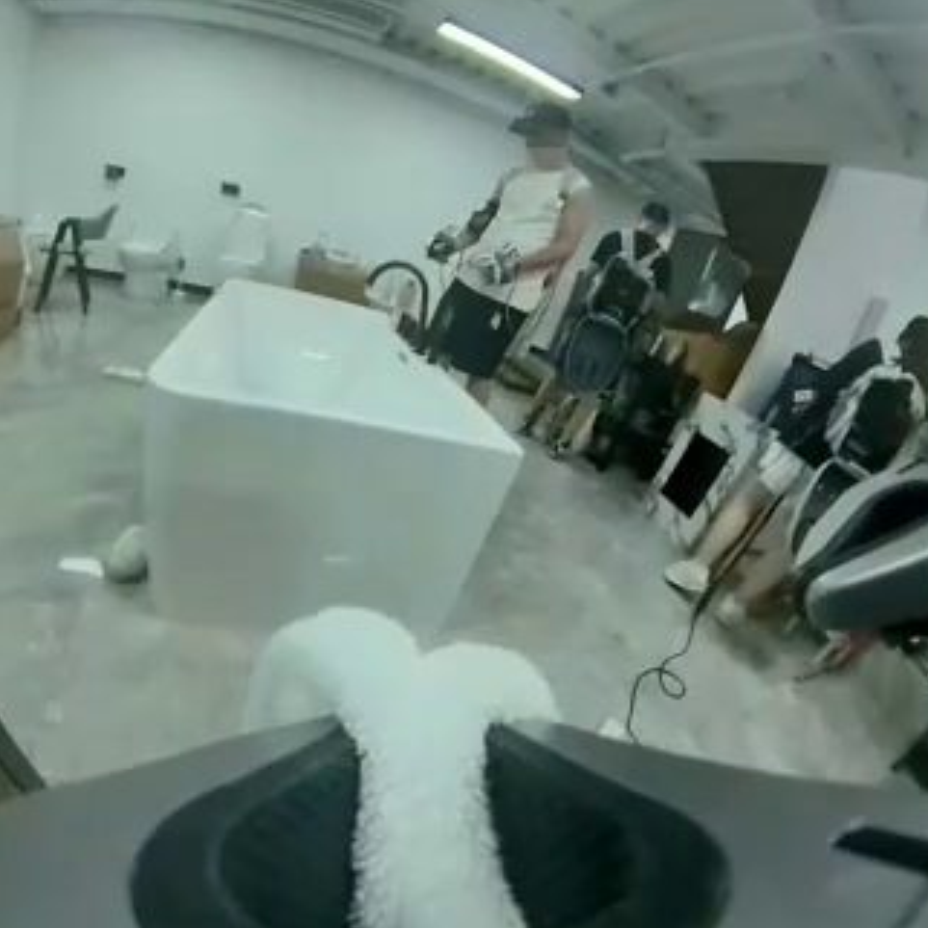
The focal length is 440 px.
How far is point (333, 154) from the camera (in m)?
3.248
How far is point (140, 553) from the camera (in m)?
0.898
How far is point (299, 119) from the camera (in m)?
3.006
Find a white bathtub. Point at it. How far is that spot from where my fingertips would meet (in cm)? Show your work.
Where the fingertips would meet: at (449, 698), depth ≈ 11.0 cm
White bathtub: at (316, 469), depth ≈ 81.1 cm
Ahead = object depth - fingertip depth = 81.1 - 11.0 = 70.1 cm
Right of the fingertips ≈ -20.3 cm
Down from the fingertips ≈ -10.6 cm
Distance = √(ahead² + right² + down²) = √(70.1² + (-20.3)² + (-10.6)²) = 73.7 cm
